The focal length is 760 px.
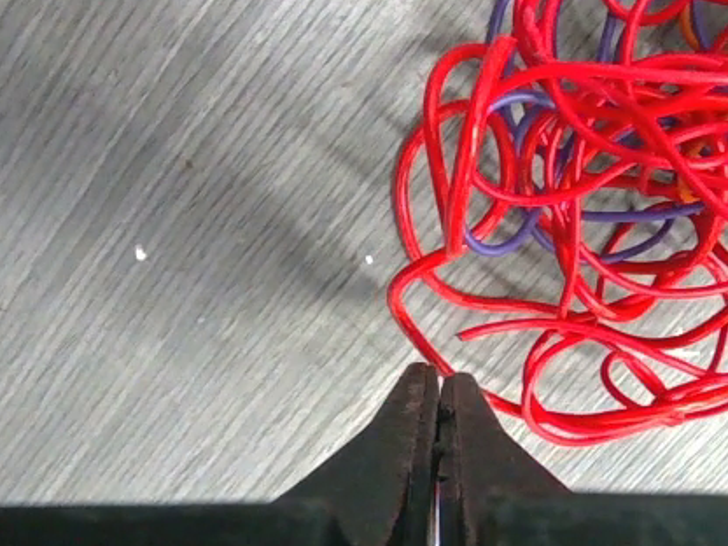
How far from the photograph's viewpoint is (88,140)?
144 millimetres

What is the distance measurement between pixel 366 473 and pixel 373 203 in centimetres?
7.7

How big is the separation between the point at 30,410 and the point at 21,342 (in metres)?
0.016

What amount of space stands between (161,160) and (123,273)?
2.5 centimetres

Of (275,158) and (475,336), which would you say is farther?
(475,336)

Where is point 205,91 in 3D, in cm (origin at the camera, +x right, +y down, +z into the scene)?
(-2.8, -3.3, 14.3)

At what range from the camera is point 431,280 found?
0.164 metres

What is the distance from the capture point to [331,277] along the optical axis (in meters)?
0.163

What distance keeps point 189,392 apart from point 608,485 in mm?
116

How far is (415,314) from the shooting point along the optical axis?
16.9 cm

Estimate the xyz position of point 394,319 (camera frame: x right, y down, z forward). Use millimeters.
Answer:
(7, 10, 159)

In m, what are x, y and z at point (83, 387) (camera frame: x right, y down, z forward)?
(-0.058, 0.024, 0.164)

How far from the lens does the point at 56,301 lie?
15.5 cm

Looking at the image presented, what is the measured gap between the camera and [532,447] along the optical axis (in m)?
0.192

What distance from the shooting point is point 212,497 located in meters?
0.182

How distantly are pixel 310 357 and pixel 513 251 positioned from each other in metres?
0.051

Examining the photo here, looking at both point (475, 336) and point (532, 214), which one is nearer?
point (532, 214)

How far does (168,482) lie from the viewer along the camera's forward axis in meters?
0.177

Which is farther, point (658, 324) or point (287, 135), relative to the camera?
point (658, 324)

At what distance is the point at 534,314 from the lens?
0.164m

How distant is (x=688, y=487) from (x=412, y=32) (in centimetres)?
15.1
